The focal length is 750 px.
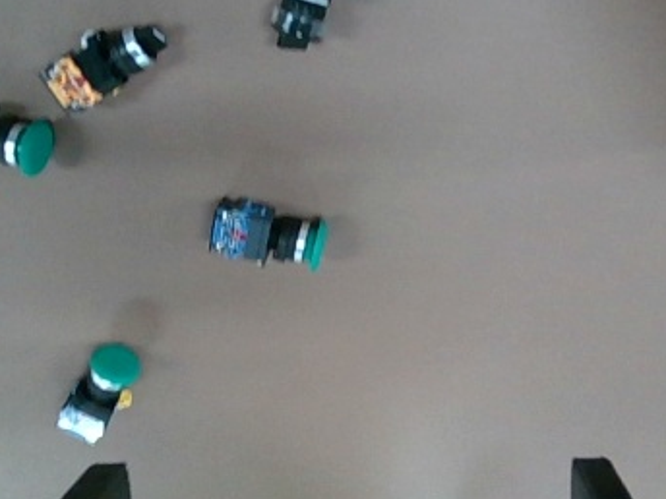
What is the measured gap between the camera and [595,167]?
518 mm

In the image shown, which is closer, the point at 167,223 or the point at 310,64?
the point at 310,64

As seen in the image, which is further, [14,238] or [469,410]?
[469,410]

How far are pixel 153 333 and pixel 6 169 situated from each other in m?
0.162

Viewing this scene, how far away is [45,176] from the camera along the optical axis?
0.545 meters

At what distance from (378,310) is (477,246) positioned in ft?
0.301

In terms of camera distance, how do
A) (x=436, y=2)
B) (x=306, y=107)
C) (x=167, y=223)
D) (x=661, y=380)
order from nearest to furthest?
(x=436, y=2) < (x=306, y=107) < (x=167, y=223) < (x=661, y=380)

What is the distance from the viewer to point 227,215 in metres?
0.525

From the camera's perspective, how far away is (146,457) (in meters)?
0.660

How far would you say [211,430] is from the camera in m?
0.644

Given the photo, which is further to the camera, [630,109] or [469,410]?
[469,410]

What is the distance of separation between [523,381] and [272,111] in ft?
0.976

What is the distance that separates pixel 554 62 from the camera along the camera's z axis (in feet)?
1.592

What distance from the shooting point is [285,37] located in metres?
0.464

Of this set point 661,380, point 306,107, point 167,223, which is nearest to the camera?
point 306,107

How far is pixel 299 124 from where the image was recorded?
0.516m

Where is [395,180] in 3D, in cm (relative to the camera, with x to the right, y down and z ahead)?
(4.6, -4.9, 53.2)

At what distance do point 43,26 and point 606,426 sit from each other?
1.734 ft

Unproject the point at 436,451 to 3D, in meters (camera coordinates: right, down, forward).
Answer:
(0.089, 0.172, 0.644)

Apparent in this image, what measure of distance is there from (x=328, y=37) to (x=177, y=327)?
25.6 cm

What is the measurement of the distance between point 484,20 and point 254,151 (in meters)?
0.181

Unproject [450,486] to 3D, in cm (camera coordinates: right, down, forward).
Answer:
(10.4, 20.7, 66.1)

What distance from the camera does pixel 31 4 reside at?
19.26 inches
